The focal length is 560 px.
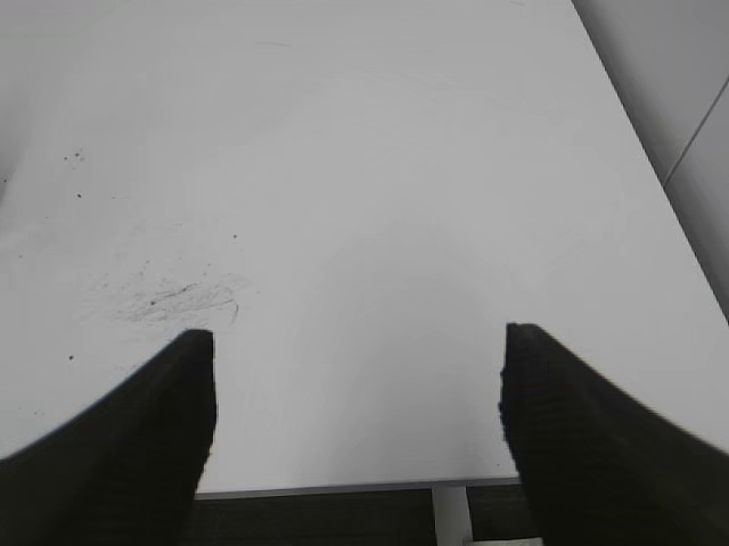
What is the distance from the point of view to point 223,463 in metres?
0.339

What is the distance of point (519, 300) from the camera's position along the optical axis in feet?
1.330

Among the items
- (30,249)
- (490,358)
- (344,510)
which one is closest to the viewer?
(490,358)

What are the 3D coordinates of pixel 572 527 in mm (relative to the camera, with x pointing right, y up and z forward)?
(32, -43, 88)

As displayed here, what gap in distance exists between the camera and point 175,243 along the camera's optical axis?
17.16 inches

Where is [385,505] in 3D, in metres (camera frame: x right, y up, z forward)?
(0.036, -0.502, 1.109)

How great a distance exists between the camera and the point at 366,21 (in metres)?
0.611

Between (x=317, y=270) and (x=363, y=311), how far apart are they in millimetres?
50

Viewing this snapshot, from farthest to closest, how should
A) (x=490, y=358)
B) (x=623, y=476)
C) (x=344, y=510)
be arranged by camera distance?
1. (x=344, y=510)
2. (x=490, y=358)
3. (x=623, y=476)

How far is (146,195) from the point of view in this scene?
466 millimetres

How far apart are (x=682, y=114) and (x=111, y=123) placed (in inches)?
20.27

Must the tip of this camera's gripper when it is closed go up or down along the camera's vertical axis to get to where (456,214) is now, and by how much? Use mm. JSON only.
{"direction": "up", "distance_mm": 56}

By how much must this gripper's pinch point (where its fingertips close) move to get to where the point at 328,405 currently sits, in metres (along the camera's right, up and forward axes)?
(-0.024, -0.074, 0.239)

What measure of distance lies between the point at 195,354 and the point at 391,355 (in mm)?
284

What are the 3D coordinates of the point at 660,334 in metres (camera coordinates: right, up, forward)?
(0.203, -0.058, 0.390)

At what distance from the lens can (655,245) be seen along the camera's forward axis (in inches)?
17.09

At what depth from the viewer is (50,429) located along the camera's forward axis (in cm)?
35.2

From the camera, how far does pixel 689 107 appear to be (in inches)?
19.30

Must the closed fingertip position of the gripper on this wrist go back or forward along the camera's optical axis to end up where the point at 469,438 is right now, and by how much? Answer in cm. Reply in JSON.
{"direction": "forward", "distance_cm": 22.7}

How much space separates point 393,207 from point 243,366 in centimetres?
17.5

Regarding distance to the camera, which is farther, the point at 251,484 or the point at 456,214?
the point at 456,214

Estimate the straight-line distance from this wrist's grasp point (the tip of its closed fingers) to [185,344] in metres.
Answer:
0.037

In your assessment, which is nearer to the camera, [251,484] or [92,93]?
[251,484]

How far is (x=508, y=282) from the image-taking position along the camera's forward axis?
41.5cm

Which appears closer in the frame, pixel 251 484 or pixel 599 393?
pixel 599 393

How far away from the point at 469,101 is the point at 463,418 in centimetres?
30.7

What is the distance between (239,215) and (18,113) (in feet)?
0.827
